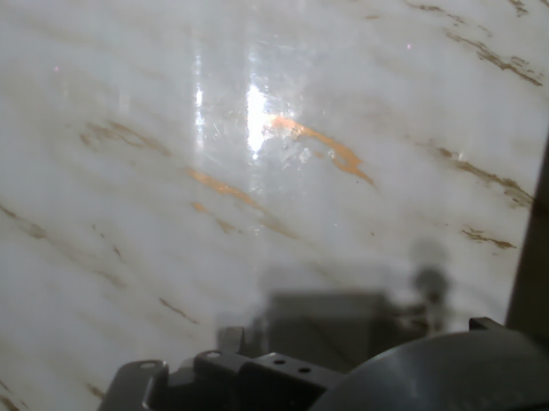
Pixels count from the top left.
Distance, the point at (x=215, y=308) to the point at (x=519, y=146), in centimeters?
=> 28.3 cm
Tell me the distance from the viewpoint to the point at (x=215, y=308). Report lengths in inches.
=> 16.8 in
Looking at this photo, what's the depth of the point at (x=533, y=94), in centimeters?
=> 42.9 cm
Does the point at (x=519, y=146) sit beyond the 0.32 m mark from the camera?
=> Yep
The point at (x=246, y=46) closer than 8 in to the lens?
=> Nope
